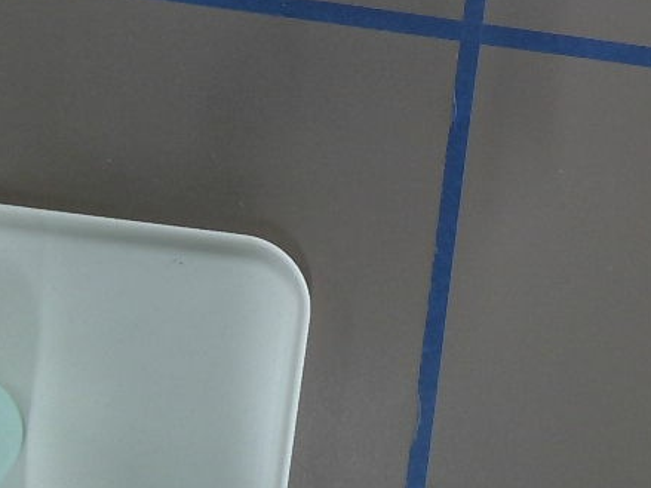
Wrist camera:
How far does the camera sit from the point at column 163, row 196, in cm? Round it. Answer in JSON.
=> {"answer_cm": 33}
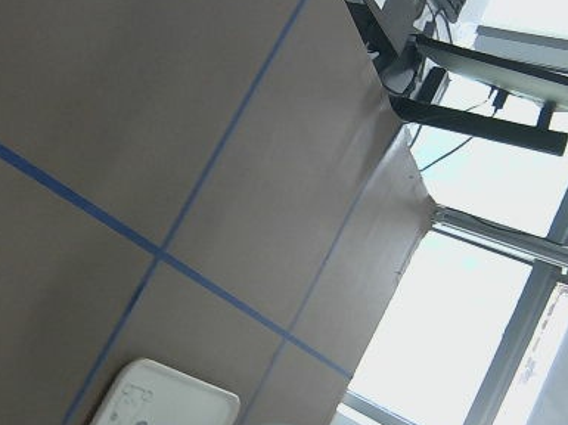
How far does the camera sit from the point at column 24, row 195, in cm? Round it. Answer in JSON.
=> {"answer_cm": 53}
